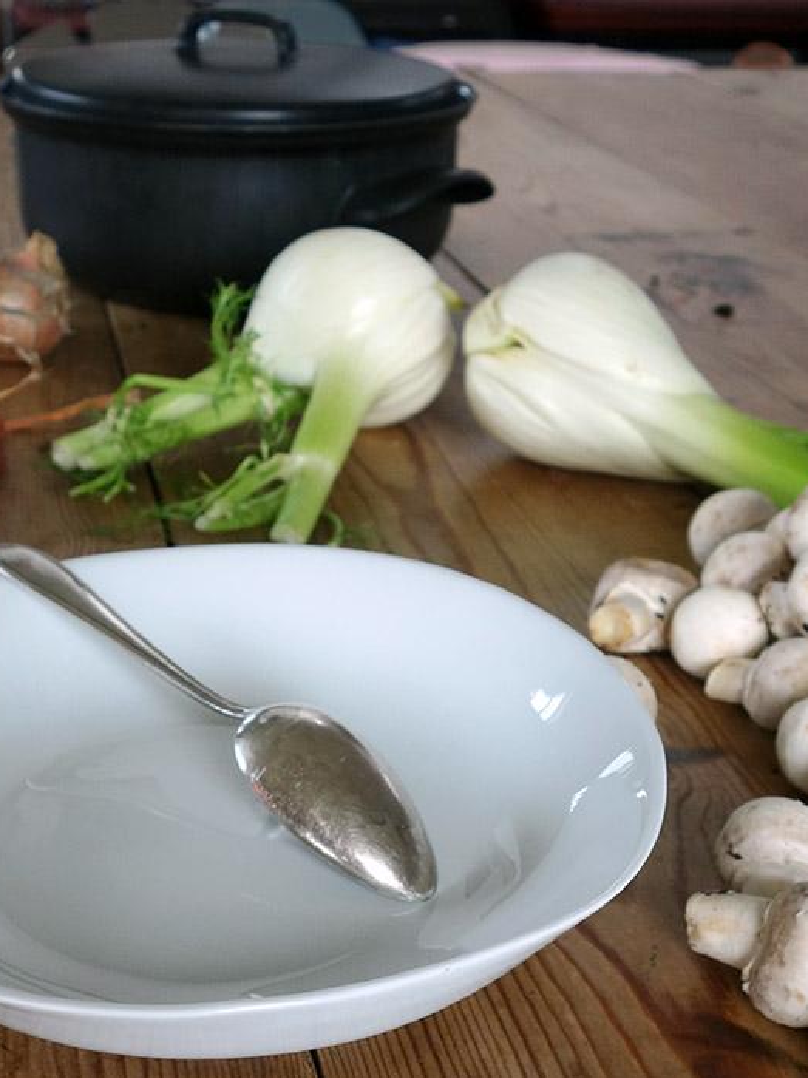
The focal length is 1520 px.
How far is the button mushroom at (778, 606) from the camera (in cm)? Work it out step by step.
Opposite edges: (769, 581), (784, 638)
True size ≈ 2.5 cm
Apparent size = sqrt((784 - 769)^2 + (638 - 581)^2) = 59 px
Depth = focal length * true size / apparent size = 1520 * 2.5 / 59 = 64.4 cm
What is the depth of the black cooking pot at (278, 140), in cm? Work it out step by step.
Opposite edges: (17, 195), (473, 102)
True size ≈ 30.6 cm
Apparent size = sqrt((473 - 17)^2 + (195 - 102)^2) = 465 px
Depth = focal length * true size / apparent size = 1520 * 30.6 / 465 = 100.0 cm
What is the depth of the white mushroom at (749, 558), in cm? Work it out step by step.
Opposite edges: (702, 566), (788, 566)
True size ≈ 3.8 cm
Apparent size = 788 - 702 = 86 px
Depth = focal length * true size / apparent size = 1520 * 3.8 / 86 = 67.2 cm
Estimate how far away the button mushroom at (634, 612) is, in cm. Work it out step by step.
Opposite edges: (595, 588), (695, 587)
True size ≈ 4.5 cm
Apparent size = sqrt((695 - 595)^2 + (588 - 587)^2) = 100 px
Depth = focal length * true size / apparent size = 1520 * 4.5 / 100 = 68.4 cm
